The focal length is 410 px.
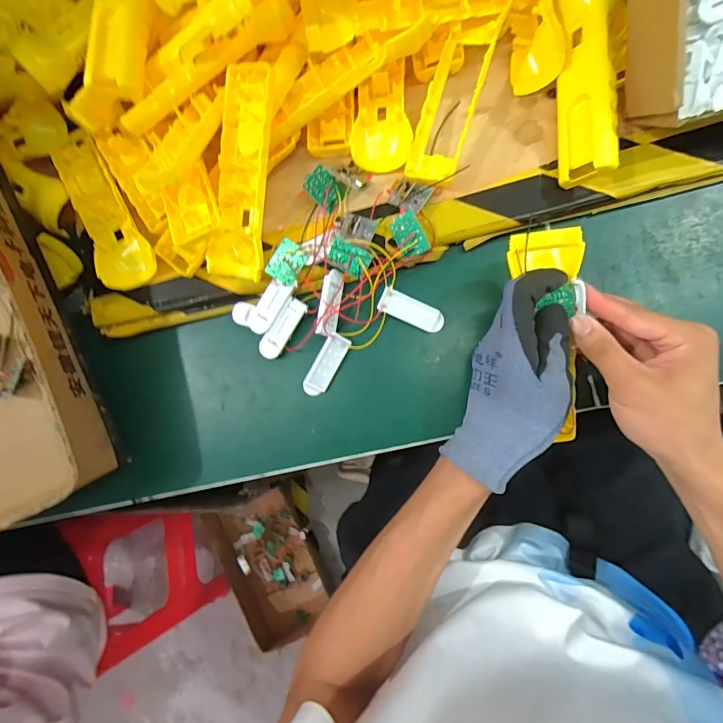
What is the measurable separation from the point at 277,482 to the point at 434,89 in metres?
0.587

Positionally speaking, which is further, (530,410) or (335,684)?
(335,684)

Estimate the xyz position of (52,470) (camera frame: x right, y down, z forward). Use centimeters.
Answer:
(-32.2, 11.4, 42.4)

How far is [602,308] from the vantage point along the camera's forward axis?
0.927 feet

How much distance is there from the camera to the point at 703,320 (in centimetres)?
32.9

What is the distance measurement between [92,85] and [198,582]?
1.058 meters

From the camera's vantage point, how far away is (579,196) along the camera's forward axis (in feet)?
1.110

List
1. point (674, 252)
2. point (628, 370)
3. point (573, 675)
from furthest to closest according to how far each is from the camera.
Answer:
point (674, 252) > point (573, 675) > point (628, 370)

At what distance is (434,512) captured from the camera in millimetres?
307

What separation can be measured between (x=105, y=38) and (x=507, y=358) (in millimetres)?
388

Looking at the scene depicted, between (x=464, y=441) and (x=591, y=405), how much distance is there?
120 mm

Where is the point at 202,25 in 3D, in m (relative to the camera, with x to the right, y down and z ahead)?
(-0.117, -0.246, 0.298)

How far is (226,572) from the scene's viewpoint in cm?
109.6

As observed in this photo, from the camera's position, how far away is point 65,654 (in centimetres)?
58.3

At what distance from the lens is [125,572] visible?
1.196 metres

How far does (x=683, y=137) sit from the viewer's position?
32.5 centimetres

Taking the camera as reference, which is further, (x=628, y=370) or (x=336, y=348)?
(x=336, y=348)

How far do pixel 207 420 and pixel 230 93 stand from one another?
0.278 metres

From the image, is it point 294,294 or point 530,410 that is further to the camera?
point 294,294

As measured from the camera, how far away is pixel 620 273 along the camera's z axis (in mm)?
341

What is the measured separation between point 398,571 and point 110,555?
1.186 m

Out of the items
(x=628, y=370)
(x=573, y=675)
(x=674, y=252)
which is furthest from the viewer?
(x=674, y=252)

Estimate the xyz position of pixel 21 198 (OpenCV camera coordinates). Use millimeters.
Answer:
(-326, -156, 391)
